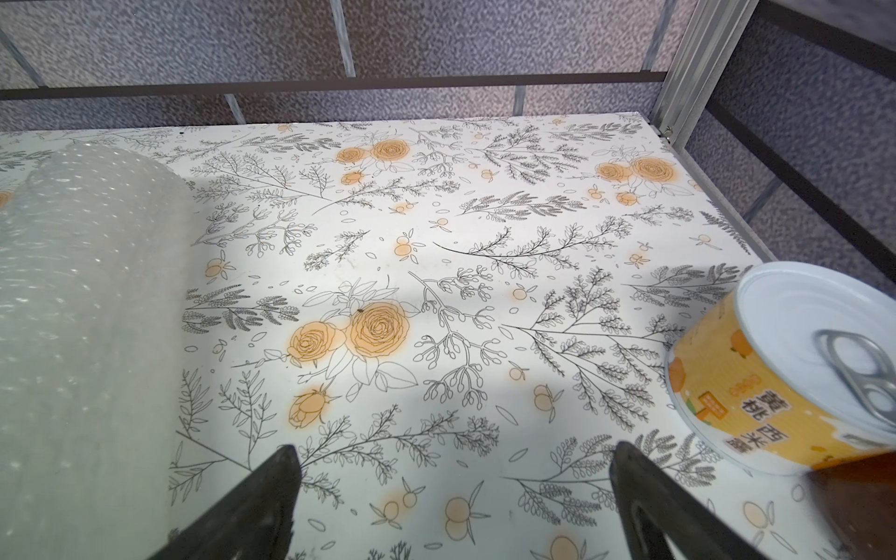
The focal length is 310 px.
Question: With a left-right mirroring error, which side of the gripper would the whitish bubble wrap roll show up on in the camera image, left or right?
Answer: right

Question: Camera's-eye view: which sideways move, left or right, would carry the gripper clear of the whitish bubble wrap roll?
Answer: right

